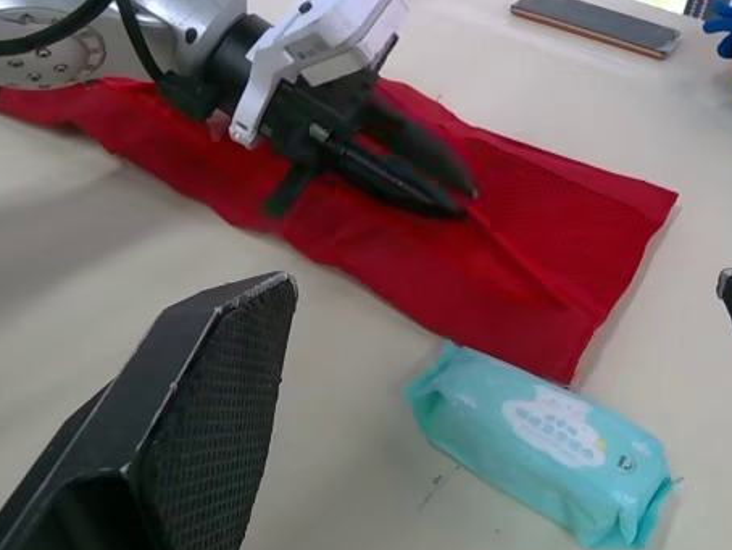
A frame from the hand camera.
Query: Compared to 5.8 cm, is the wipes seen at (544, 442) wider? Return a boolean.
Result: false
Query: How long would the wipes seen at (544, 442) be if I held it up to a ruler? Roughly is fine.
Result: 10 cm
